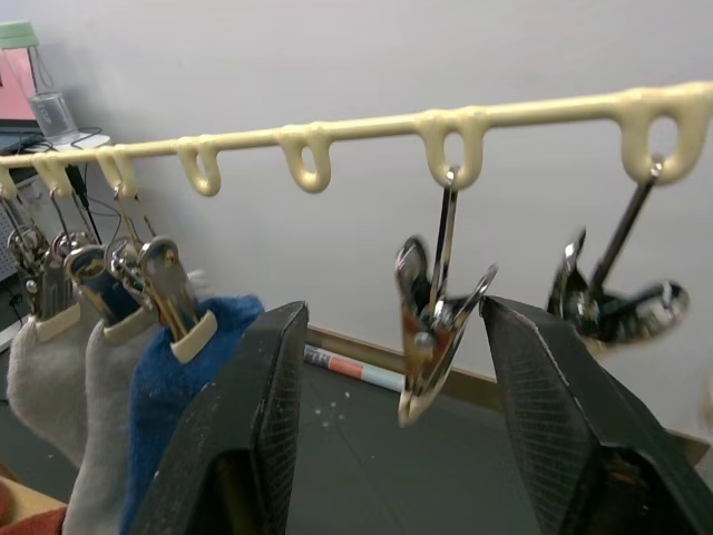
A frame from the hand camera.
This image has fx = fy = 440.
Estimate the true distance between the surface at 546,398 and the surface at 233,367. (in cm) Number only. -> 5.3
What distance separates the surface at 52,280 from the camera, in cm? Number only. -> 20.6
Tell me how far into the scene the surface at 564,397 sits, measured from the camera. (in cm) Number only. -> 6.7
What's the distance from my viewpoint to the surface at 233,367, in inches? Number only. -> 2.9
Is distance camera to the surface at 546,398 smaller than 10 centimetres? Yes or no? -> yes
